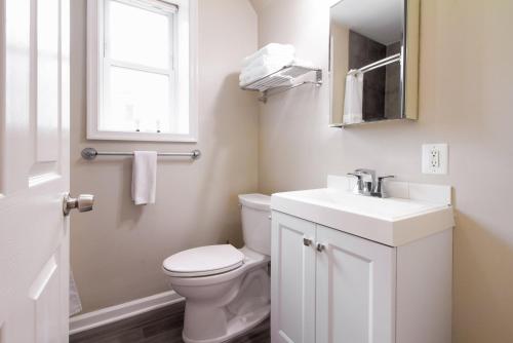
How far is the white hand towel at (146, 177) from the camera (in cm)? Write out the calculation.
Edges: (145, 150), (143, 204)
Physical span: about 34.0 cm
Span in the image = sqrt((145 - 143)^2 + (204 - 150)^2) = 54 px
Focal length: about 250 px
Depth = focal length * physical span / span in the image = 250 * 34.0 / 54 = 157.4 cm
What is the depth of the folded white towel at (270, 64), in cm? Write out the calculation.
Edges: (243, 62), (292, 62)
Physical span: about 29.5 cm
Span in the image = 292 - 243 = 49 px
Depth = focal length * physical span / span in the image = 250 * 29.5 / 49 = 150.5 cm
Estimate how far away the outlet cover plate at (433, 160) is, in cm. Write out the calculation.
Edges: (435, 143), (435, 174)
Physical span: about 12.6 cm
Span in the image = 174 - 143 = 31 px
Depth = focal length * physical span / span in the image = 250 * 12.6 / 31 = 101.6 cm
